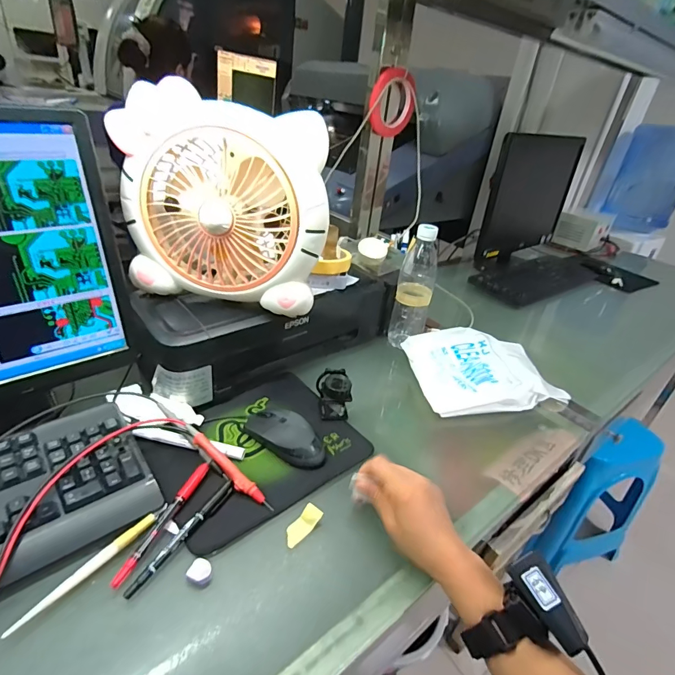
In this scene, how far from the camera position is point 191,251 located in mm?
517

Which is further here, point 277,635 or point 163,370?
point 163,370

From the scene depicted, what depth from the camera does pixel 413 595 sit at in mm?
388

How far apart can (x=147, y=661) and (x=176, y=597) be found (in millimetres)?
48

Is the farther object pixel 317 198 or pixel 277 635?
pixel 317 198

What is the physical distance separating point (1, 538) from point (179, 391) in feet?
0.716

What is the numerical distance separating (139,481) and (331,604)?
23.3cm

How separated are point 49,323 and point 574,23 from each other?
0.869m

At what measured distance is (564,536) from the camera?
1090 mm

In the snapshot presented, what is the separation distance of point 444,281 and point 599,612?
154.5cm

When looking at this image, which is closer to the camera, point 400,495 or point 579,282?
point 400,495

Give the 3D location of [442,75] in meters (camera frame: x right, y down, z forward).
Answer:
(0.373, -0.935, 1.440)

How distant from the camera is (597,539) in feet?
3.887

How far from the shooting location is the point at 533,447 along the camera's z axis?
581 mm

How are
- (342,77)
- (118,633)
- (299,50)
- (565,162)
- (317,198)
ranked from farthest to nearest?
(299,50) > (342,77) > (565,162) > (317,198) > (118,633)

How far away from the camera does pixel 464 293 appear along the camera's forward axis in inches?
41.11

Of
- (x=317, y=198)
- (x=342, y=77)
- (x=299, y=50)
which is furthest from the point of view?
(x=299, y=50)

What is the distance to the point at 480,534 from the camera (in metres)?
0.455

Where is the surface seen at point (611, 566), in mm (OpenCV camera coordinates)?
(1070, 894, 1576)

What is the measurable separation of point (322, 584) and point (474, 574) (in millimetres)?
143

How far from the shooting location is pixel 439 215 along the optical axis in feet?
5.250

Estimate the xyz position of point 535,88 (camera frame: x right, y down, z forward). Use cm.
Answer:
(67.7, -85.1, 138.1)

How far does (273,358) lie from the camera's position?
1.973 feet
